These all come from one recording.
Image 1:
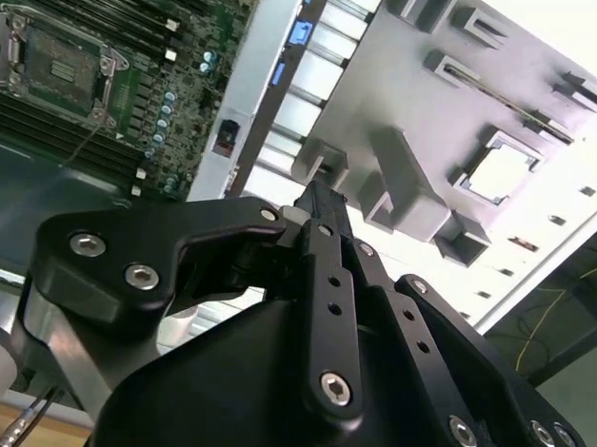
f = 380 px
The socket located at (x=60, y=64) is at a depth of 31 cm.
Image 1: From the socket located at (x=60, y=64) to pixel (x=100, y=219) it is 31 cm.
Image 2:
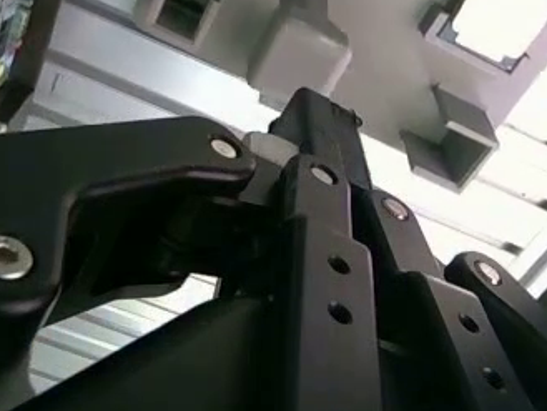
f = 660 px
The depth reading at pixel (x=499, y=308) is 11 cm.
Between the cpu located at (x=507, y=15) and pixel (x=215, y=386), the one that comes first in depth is pixel (x=215, y=386).
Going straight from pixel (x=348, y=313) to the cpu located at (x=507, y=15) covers 29 cm.
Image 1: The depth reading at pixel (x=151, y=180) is 37 cm.
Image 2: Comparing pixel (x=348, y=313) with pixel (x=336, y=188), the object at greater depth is pixel (x=336, y=188).
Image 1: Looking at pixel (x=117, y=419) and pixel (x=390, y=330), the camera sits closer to pixel (x=117, y=419).
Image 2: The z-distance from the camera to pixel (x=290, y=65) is 22 cm.
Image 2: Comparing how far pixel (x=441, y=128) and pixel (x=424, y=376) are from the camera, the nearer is pixel (x=424, y=376).
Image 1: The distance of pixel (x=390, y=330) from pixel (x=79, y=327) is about 6 cm.
